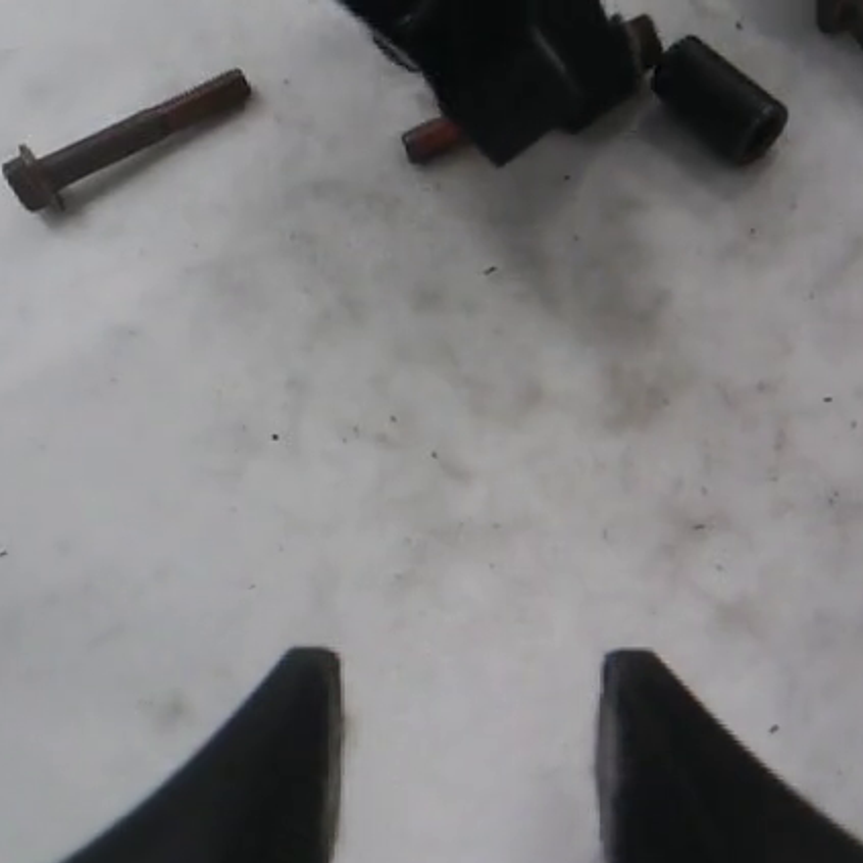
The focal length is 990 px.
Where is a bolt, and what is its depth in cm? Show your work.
Position in the image: (35, 178)
Endpoints: (13, 188), (242, 105)
Span in pixels = sqrt((242 - 13)**2 + (188 - 105)**2) = 244 px
True span ~ 7.0 cm
Depth = focal length * true span / span in pixels = 990 * 7.0 / 244 = 28.4 cm
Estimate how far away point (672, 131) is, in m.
0.276
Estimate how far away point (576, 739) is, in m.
0.221
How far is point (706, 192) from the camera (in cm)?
26.7
